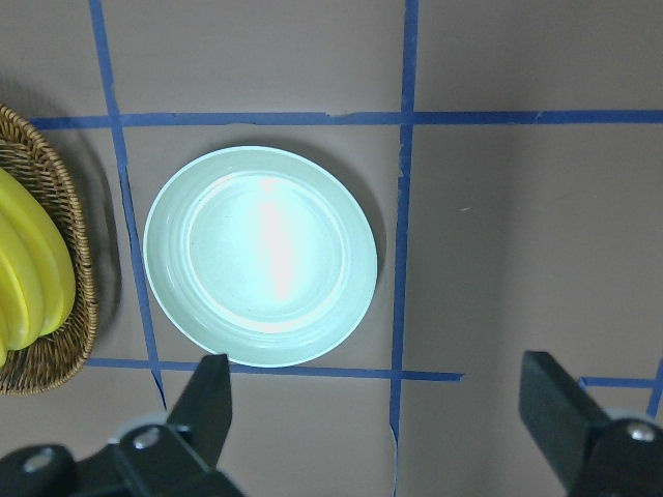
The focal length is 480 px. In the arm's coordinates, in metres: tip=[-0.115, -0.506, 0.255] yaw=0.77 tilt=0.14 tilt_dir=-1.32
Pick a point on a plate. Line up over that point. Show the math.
Plate: at (261, 258)
Going straight down, the gripper lands at: (381, 194)
Gap right in the picture ≈ -0.102 m
Gap up in the picture ≈ -0.055 m
Picture right, in the arm's axes = (cos(yaw), sin(yaw)) = (cos(0.77), sin(0.77)) = (0.718, 0.696)
Picture up, in the arm's axes = (-sin(yaw), cos(yaw)) = (-0.696, 0.718)
Move = gap right · picture right + gap up · picture up = -0.102 · (0.718, 0.696) + (-0.055) · (-0.696, 0.718) = (-0.035, -0.110) m
Target = tip + move = (-0.115, -0.506) + (-0.035, -0.110) = (-0.150, -0.616) m
Length of the move = √((-0.035)² + (-0.110)²) = 0.115 m
Already lined up (within 0.02 m)? 0.115 ≥ 0.02, so no
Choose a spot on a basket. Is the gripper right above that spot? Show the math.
Basket: at (37, 368)
Going straight down, the gripper lands at: (381, 194)
Gap right in the picture ≈ -0.324 m
Gap up in the picture ≈ -0.165 m
Picture right, in the arm's axes = (cos(yaw), sin(yaw)) = (cos(0.77), sin(0.77)) = (0.718, 0.696)
Picture up, in the arm's axes = (-sin(yaw), cos(yaw)) = (-0.696, 0.718)
Move = gap right · picture right + gap up · picture up = -0.324 · (0.718, 0.696) + (-0.165) · (-0.696, 0.718) = (-0.118, -0.344) m
Target = tip + move = (-0.115, -0.506) + (-0.118, -0.344) = (-0.233, -0.850) m
Length of the move = √((-0.118)² + (-0.344)²) = 0.364 m
Lined up (within 0.02 m)? 0.364 ≥ 0.02, so no
